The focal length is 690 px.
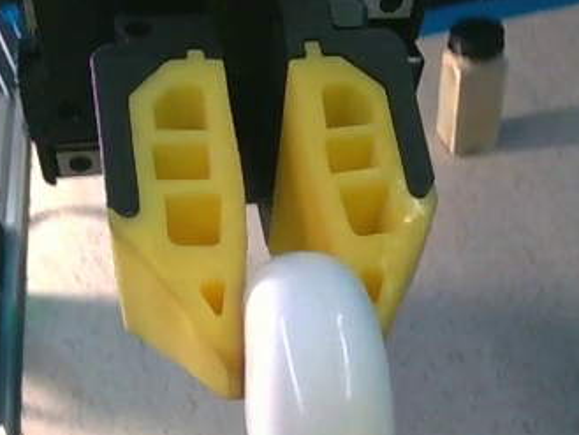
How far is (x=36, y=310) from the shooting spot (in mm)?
522

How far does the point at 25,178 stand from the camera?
2.121 feet

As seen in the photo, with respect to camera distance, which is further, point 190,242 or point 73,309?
point 73,309

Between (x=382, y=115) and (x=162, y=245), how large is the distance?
53mm

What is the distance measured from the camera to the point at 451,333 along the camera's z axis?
0.468 meters

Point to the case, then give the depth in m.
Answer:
(319, 393), 0.097 m

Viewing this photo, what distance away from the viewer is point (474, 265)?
510mm

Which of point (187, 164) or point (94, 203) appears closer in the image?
point (187, 164)

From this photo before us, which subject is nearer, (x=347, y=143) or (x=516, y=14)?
(x=347, y=143)

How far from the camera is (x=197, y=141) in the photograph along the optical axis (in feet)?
0.434

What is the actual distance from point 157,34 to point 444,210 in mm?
439

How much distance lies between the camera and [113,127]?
131 millimetres

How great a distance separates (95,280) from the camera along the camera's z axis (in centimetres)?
53.9

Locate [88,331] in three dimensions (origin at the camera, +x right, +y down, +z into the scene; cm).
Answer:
(-14.8, 8.5, 50.2)

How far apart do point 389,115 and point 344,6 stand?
0.029 meters

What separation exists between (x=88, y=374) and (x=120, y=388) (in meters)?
0.028

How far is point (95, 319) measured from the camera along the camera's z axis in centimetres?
51.0

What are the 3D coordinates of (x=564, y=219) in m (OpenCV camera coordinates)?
(0.212, 0.002, 0.535)
